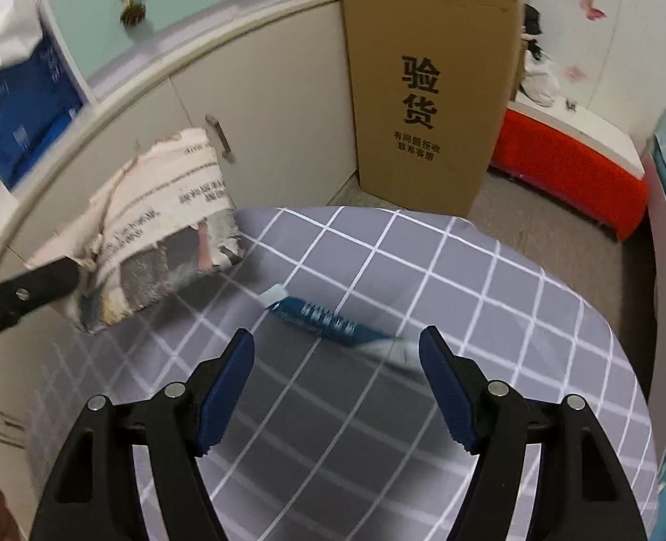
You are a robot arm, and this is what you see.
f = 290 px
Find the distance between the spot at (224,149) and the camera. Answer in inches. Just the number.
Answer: 21
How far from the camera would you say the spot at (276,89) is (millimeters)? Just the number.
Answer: 560
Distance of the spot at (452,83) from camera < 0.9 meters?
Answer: Yes
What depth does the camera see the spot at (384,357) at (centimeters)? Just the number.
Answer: 16
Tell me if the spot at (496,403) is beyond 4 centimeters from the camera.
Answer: Yes
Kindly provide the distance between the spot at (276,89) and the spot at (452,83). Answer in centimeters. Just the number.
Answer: 43
